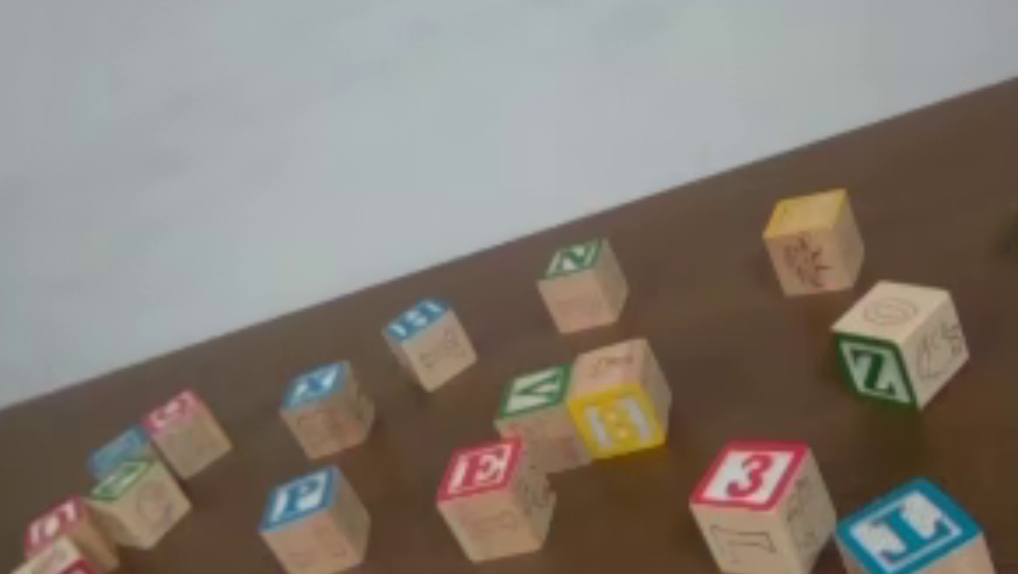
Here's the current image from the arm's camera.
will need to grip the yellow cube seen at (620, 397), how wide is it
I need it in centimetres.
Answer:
It measures about 4 centimetres.
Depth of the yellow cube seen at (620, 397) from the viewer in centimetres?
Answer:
Its depth is about 43 centimetres.
